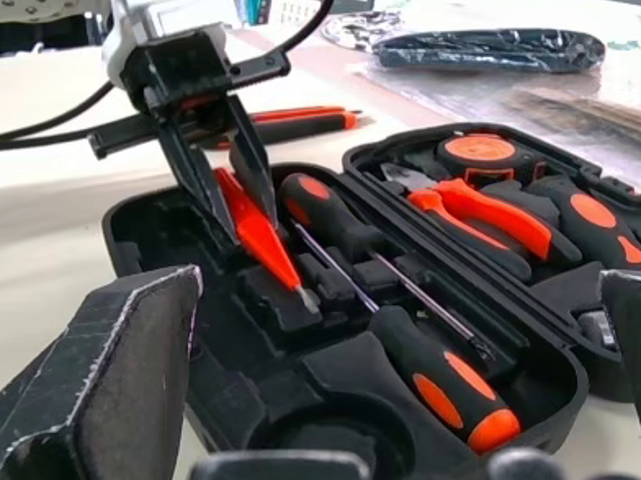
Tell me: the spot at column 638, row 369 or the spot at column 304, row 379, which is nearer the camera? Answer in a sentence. It's the spot at column 638, row 369.
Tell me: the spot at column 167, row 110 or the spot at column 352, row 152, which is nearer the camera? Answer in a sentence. It's the spot at column 167, row 110.
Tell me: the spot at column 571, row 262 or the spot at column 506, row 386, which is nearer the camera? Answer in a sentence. It's the spot at column 506, row 386.
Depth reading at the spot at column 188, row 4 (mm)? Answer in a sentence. I'd estimate 295 mm.
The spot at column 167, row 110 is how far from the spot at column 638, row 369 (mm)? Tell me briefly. Approximately 271 mm.
